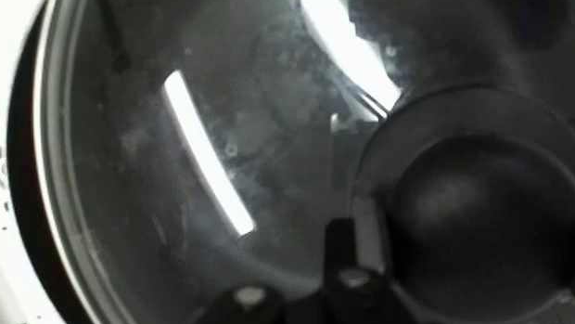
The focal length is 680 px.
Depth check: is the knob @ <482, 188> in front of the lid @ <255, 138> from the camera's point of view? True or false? true
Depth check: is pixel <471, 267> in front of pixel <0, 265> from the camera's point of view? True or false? true
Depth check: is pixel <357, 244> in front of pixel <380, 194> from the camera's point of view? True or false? true
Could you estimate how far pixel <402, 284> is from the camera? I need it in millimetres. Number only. 159
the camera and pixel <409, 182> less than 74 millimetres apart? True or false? false
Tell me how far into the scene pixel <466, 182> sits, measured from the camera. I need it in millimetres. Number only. 154
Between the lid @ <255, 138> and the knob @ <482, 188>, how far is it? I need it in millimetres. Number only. 115
